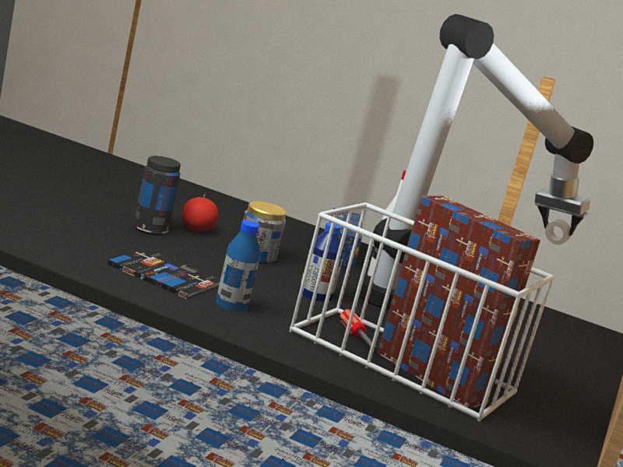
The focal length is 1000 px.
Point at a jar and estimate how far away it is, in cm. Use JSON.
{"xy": [157, 195], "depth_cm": 196.6}
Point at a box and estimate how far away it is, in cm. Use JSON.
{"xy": [472, 254], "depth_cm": 154.8}
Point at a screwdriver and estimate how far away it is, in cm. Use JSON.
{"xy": [356, 327], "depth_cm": 172.8}
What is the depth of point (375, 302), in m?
1.91
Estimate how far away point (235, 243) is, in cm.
169.7
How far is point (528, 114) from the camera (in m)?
1.97
